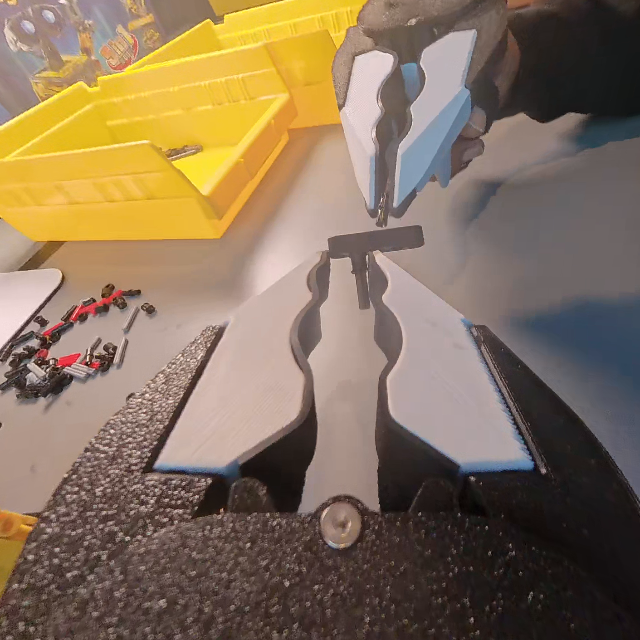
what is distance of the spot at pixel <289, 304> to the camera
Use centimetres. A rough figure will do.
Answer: roughly 10 centimetres
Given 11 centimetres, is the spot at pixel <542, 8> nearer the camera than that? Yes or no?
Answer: no
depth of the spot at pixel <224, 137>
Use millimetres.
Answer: roughly 470 millimetres
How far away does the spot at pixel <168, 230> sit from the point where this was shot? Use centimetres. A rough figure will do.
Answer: roughly 35 centimetres
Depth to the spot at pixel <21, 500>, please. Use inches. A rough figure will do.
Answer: roughly 9 inches
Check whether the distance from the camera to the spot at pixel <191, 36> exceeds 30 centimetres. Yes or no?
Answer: yes
